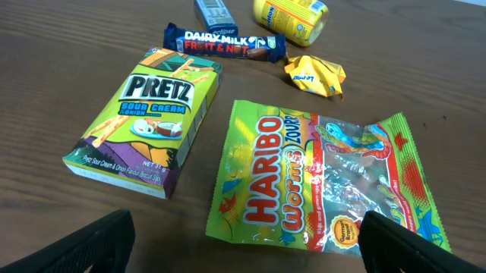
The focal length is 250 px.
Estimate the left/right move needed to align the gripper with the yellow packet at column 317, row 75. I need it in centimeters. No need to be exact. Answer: 8 centimeters right
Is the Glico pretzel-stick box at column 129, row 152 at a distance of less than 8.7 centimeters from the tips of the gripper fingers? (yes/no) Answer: no
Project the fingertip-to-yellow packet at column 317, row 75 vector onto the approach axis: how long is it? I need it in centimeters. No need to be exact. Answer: 21 centimeters
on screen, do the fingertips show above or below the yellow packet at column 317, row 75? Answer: below
